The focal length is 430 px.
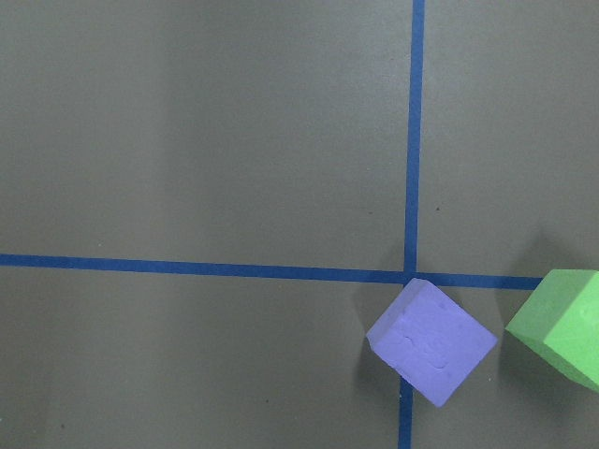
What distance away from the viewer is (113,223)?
0.372 meters

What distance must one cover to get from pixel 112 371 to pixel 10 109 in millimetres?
251

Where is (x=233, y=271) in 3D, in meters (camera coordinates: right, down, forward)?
(-0.055, 0.041, 0.361)

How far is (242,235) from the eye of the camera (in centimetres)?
36.3

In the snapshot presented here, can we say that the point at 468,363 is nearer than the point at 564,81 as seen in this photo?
Yes

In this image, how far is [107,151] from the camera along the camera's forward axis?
1.240 ft

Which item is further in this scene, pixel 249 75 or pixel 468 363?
pixel 249 75

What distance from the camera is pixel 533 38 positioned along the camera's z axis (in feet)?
1.177

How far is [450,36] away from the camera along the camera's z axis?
36.4 centimetres

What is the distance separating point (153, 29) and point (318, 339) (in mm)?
307

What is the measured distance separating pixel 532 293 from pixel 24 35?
495 mm

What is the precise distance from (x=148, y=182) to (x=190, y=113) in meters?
0.070

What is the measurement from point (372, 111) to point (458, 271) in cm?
14.9

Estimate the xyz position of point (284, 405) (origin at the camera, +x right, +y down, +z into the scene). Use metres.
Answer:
(-0.013, 0.148, 0.349)

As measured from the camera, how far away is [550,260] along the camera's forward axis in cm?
34.3

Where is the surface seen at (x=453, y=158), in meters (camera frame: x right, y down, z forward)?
(0.127, -0.053, 0.356)

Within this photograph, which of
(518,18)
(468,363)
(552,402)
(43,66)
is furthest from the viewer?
(43,66)

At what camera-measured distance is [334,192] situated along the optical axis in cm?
36.1

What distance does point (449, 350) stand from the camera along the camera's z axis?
286mm

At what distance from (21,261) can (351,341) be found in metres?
0.292

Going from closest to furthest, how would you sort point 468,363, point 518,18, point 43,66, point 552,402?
point 468,363, point 552,402, point 518,18, point 43,66

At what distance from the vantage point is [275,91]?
37.2 centimetres

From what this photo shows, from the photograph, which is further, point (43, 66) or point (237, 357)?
point (43, 66)
